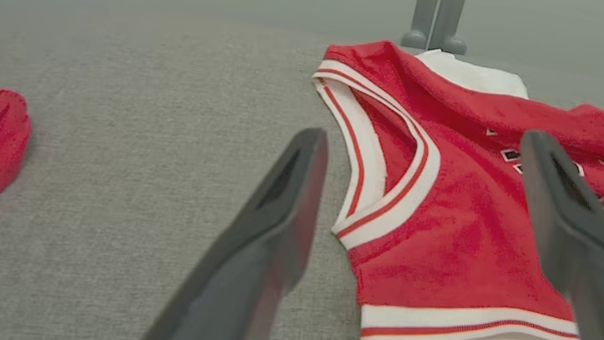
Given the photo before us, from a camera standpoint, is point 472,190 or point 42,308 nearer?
point 42,308

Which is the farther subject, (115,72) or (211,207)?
(115,72)

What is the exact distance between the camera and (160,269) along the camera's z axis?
0.853 ft

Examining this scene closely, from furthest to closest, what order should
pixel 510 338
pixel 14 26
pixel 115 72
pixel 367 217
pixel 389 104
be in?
pixel 14 26
pixel 115 72
pixel 389 104
pixel 367 217
pixel 510 338

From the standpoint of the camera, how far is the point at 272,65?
1.319 feet

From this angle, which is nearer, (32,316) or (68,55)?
(32,316)

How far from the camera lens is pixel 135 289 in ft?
0.83

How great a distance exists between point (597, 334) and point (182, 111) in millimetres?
315

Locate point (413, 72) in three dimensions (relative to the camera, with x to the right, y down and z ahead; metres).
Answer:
(0.081, -0.072, 0.349)

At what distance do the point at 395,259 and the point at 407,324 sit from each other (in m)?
0.03

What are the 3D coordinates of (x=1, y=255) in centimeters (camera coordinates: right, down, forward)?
(-13.9, 3.9, 26.5)

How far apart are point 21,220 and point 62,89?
0.12 metres

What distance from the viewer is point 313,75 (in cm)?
39.3

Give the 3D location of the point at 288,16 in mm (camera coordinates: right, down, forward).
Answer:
(-20, -241, 764)

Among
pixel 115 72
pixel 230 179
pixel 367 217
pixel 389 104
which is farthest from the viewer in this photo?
pixel 115 72

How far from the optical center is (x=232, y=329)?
71 millimetres

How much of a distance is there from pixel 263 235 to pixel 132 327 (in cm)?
18.0

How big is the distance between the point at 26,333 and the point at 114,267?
4.2 cm

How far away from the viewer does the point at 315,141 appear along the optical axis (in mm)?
102

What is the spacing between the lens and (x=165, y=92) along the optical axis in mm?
364

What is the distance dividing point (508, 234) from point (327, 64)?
0.610 feet

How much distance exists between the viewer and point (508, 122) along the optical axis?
30.7cm

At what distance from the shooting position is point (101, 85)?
36.6 centimetres
